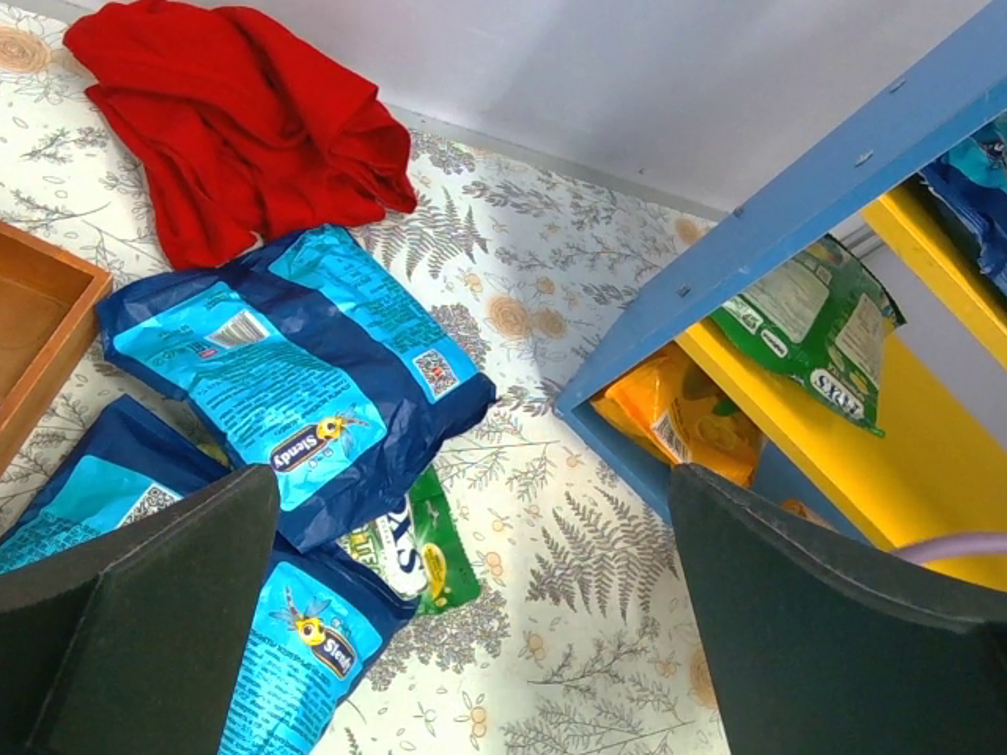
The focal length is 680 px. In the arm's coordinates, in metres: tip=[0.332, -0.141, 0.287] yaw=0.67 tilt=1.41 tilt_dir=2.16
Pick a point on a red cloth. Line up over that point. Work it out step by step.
Red cloth: pixel (258, 129)
Where the gripper would land: (236, 642)
Error right in the picture ≈ -0.053 m (measured parallel to the ground, though from here the point appears right of the landing spot)
Error up in the picture ≈ 0.313 m
Picture right, in the arm's axes = (cos(yaw), sin(yaw)) = (cos(0.67), sin(0.67)) = (0.784, 0.621)
Picture up, in the arm's axes = (-sin(yaw), cos(yaw)) = (-0.621, 0.784)
Move = error right × picture right + error up × picture up = -0.053 × (0.784, 0.621) + 0.313 × (-0.621, 0.784) = (-0.236, 0.212) m
New position = tip + move = (0.332, -0.141) + (-0.236, 0.212) = (0.096, 0.071) m
Length of the move = √((-0.236)² + 0.212²) = 0.317 m
Lined up already (within 0.02 m)? 0.317 ≥ 0.02, so no
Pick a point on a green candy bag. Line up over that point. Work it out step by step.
Green candy bag: pixel (406, 546)
Where the gripper would land: (236, 642)
Error right in the picture ≈ 0.083 m
Error up in the picture ≈ 0.058 m
Picture right, in the arm's axes = (cos(yaw), sin(yaw)) = (cos(0.67), sin(0.67)) = (0.784, 0.621)
Picture up, in the arm's axes = (-sin(yaw), cos(yaw)) = (-0.621, 0.784)
Move = error right × picture right + error up × picture up = 0.083 × (0.784, 0.621) + 0.058 × (-0.621, 0.784) = (0.029, 0.097) m
New position = tip + move = (0.332, -0.141) + (0.029, 0.097) = (0.361, -0.044) m
Length of the move = √(0.029² + 0.097²) = 0.101 m
Lined up already (within 0.02 m)? 0.101 ≥ 0.02, so no
